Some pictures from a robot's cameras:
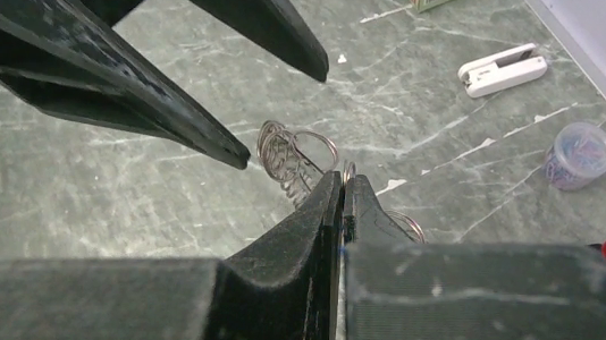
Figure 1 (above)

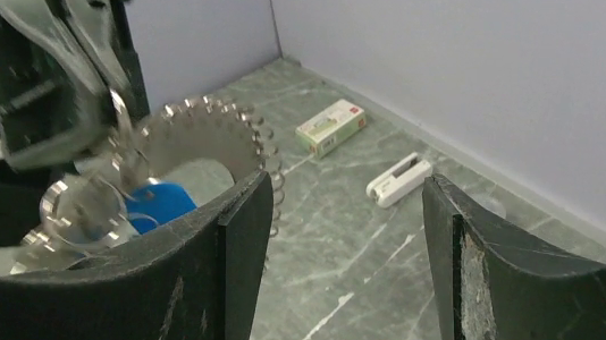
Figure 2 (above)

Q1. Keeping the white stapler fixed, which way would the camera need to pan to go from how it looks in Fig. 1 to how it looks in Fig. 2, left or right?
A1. right

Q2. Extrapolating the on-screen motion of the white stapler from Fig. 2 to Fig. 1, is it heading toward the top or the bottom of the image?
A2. the top

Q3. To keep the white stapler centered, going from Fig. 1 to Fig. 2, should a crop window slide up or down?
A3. down

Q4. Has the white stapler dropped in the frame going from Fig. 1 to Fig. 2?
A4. yes

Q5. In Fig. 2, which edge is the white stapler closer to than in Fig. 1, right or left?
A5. left

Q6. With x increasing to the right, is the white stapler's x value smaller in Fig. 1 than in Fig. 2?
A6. no

